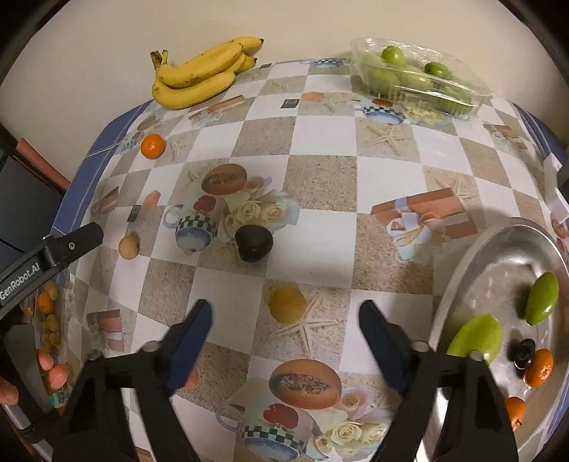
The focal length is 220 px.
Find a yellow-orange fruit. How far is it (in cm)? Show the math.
Position in the image: (286, 304)
Opposite edges: (270, 313), (303, 295)
Size in the image = √((303 − 270)² + (313 − 295)²) = 38 px
True size ≈ 2.5 cm
Depth = focal length × true size ÷ size in the image = 220 × 2.5 ÷ 38 = 14.5 cm
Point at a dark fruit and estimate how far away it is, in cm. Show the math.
Position in the image: (254, 243)
Opposite edges: (236, 247), (273, 237)
Size in the image = √((273 − 236)² + (247 − 237)²) = 38 px
True size ≈ 2.8 cm
Depth = focal length × true size ÷ size in the image = 220 × 2.8 ÷ 38 = 16.2 cm
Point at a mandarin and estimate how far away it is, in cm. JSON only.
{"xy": [152, 146], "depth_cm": 23.8}
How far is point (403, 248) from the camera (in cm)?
15.0
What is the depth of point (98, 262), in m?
0.224
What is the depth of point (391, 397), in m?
0.115
